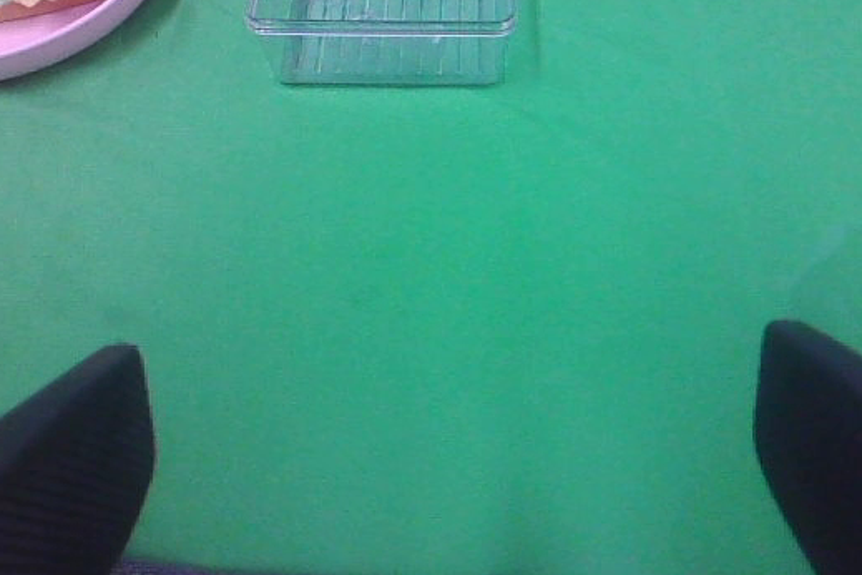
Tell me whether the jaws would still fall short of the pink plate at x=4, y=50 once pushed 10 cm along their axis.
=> yes
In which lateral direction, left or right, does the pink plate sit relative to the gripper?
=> left
